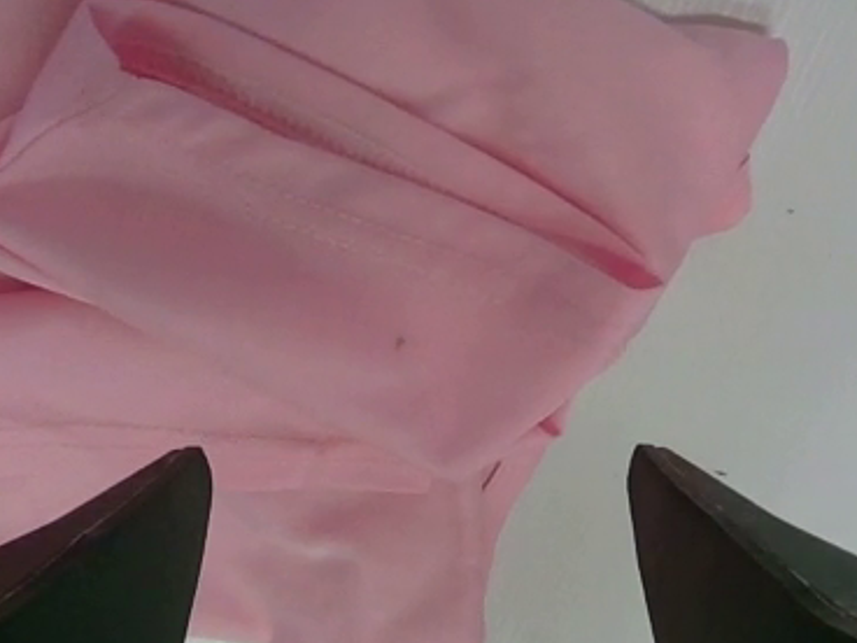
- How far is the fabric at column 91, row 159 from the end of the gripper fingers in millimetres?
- about 108 millimetres
